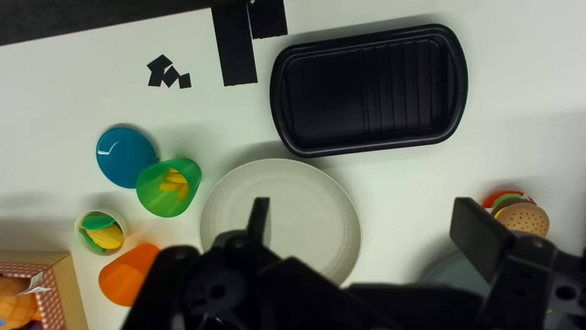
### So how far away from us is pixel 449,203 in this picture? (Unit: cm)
Around 50.7 cm

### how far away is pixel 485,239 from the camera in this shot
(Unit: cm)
Around 13.1 cm

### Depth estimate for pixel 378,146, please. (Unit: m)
Around 0.470 m

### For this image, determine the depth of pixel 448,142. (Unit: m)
Around 0.479 m

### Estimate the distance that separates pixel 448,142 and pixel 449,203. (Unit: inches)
Around 3.7 in

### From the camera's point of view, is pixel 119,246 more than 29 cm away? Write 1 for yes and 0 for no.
1

